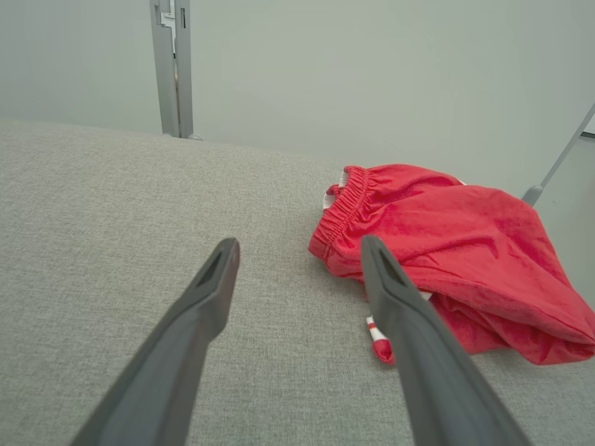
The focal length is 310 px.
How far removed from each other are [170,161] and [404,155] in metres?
0.62

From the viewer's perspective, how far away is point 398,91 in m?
0.70

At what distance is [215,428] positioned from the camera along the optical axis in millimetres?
152

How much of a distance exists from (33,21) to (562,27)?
1.09 m

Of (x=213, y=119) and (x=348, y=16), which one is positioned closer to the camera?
(x=348, y=16)

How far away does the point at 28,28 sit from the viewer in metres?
0.58

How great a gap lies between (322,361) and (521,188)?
0.92 m

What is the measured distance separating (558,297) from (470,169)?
2.327 ft

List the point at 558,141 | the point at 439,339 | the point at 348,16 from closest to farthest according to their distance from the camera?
the point at 439,339 < the point at 348,16 < the point at 558,141

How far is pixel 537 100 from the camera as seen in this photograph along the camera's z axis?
2.338ft

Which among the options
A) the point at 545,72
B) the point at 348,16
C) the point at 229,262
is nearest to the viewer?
the point at 229,262

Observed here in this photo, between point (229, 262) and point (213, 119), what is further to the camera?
point (213, 119)

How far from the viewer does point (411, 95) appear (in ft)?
2.31

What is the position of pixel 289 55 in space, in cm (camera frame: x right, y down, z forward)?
(-1.8, -35.7, 64.6)

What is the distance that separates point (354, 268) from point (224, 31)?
0.62m

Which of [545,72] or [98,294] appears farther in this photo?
[545,72]

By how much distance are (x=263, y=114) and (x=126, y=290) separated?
60.3 centimetres

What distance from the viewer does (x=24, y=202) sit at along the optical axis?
245mm

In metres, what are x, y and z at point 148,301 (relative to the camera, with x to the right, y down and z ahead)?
(-0.097, 0.051, 0.196)

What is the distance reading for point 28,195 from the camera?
0.25 meters

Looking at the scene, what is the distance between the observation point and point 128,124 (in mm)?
706

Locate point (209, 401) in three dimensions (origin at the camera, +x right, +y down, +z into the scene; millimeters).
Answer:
(-47, 95, 160)

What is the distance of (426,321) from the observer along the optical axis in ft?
0.24
